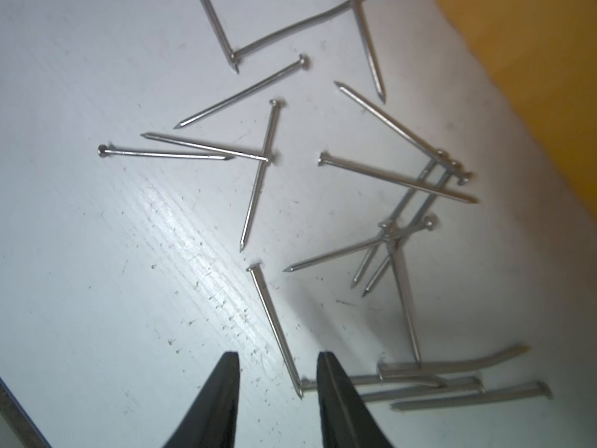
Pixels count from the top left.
**Question:** From where this photo was taken, how far away is the spot at [295, 247] in centimetres? Return JSON.
**Answer:** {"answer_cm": 13.2}

**Question:** I want to know how far the spot at [396, 259] is from the camera. Give it in centimetres. Return JSON.
**Answer:** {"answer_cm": 13.1}

**Question:** camera to the spot at [214, 186] distance pls
Give it in centimetres. Return JSON.
**Answer:** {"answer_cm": 13.0}

**Question:** Depth estimate for the spot at [97, 111], please. Give it in centimetres. Return JSON.
**Answer:** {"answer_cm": 12.8}

**Question:** Checking: how far is the spot at [75, 206] from my camera right now in centimetres? Return JSON.
**Answer:** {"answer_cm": 13.3}

**Question:** Let me know the depth of the spot at [344, 267]. Give it in centimetres. Return JSON.
**Answer:** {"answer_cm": 13.2}

